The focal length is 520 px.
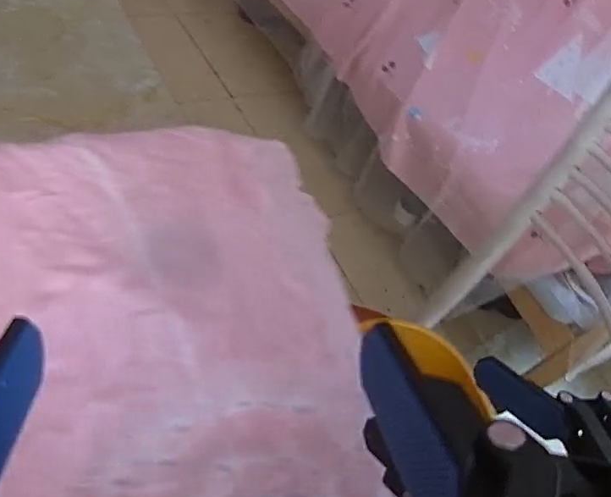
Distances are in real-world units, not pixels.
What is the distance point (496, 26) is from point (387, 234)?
63.8 cm

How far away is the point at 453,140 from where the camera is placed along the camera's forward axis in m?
1.210

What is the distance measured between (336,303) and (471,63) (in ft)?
3.459

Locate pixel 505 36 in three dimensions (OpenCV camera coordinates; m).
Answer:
(0.495, -0.478, 1.105)

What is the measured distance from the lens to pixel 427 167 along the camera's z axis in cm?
126.0

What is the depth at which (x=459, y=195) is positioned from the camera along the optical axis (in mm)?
1215

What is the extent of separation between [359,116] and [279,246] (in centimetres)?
119.8

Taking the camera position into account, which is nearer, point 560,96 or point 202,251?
point 202,251

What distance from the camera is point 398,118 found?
4.183 ft

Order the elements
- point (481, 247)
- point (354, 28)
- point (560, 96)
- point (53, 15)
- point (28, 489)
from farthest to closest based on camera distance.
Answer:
1. point (53, 15)
2. point (354, 28)
3. point (560, 96)
4. point (481, 247)
5. point (28, 489)

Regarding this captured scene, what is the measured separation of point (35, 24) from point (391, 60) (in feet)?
3.857

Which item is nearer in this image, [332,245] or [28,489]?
[28,489]

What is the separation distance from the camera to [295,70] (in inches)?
63.62

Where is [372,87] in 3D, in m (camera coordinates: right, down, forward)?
(0.188, -0.419, 1.335)

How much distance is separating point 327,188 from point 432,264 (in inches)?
14.57

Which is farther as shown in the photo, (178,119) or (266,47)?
(266,47)

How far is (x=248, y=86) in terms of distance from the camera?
164.4 centimetres

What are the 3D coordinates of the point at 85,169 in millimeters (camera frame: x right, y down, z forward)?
(-122, -44, 272)

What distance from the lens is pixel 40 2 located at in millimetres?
1546

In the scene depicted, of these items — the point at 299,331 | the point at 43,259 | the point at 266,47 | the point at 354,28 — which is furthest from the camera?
the point at 266,47

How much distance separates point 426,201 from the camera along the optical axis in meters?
1.285

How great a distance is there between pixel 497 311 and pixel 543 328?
1.122 feet

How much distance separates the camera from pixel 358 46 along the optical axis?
4.432 ft
